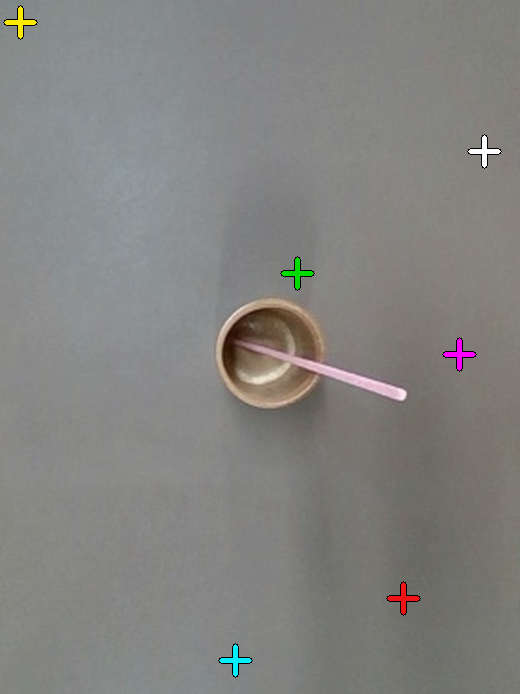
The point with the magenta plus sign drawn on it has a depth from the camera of 66.7 cm.
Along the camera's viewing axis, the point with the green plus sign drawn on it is 64.9 cm out.
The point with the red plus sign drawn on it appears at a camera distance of 67.0 cm.
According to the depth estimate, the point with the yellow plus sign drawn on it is 61.7 cm from the camera.
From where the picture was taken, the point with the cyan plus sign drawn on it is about 65.6 cm away.
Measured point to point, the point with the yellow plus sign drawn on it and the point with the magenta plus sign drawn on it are 49.6 cm apart.
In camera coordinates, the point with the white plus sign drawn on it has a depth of 66.2 cm.
